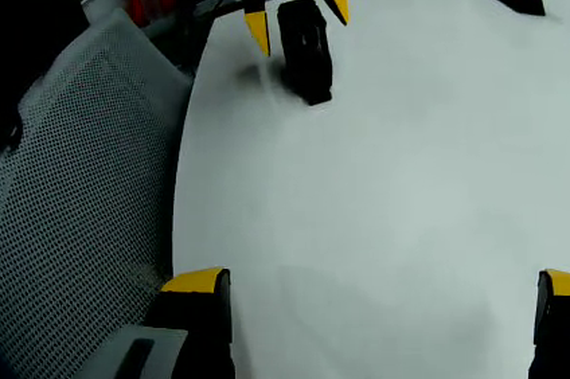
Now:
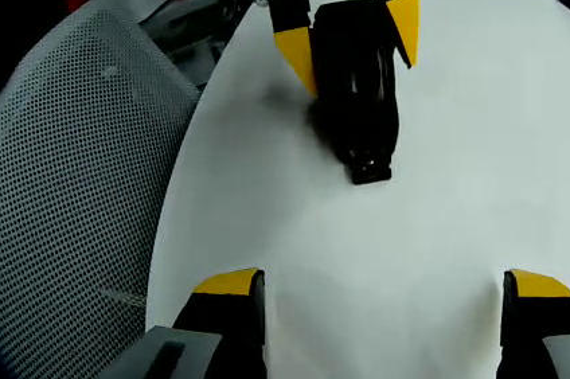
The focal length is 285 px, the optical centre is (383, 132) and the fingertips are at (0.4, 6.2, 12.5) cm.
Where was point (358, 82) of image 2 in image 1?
[306, 38]
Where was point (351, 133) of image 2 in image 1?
[304, 74]
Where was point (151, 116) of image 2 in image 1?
[155, 105]
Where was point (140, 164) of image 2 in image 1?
[148, 148]
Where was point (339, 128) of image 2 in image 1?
[296, 71]
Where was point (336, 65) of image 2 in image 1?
[292, 31]
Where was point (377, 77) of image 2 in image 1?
[316, 37]
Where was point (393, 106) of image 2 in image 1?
[331, 52]
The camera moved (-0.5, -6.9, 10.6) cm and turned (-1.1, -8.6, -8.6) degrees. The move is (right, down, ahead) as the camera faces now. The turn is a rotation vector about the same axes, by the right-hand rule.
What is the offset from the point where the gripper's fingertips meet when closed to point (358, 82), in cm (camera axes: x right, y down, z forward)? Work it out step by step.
Match in image 1: (306, 38)
Lens distortion: too large to triangulate
Depth by eye ≈ 14.9 cm
Right of the camera = (x - centre x) * depth / focal length = (358 - 383) * 14.9 / 285 = -1.3 cm
Down from the camera = (y - centre y) * depth / focal length = (82 - 132) * 14.9 / 285 = -2.6 cm
Offset = (right, down, depth) - fingertips = (-1.3, -2.6, 14.9) - (0.4, 6.2, 12.5) = (-1.7, -8.8, 2.4) cm
If I closed now, would that point be between the fingertips? no
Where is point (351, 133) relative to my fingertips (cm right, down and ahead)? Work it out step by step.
Match in image 1: (304, 74)
Lens distortion: small
Without the rotation = (304, 74) rotated by (1.1, 8.6, 8.6) degrees = (358, 62)
Disparity in y = 62 - 133 = -71 px
Pixels from centre = 62 - 132 = -70 px
Depth = (focal length * move down - pixels from centre * move ahead) / disparity = (285 * (-6.9) - (-70) * 10.6) / (-71) = (-1966.5 - (-742)) / (-71) = -1224.5 / (-71) = 17.2 cm
Right of the camera = (x - centre x) * depth / focal length = (351 - 383) * 17.2 / 285 = -1.9 cm
Down from the camera = (y - centre y) * depth / focal length = (133 - 132) * 17.2 / 285 = 0.1 cm
Offset = (right, down, depth) - fingertips = (-1.9, 0.1, 17.2) - (0.4, 6.2, 12.5) = (-2.3, -6.1, 4.7) cm
If I closed now, would that point be between the fingertips? no
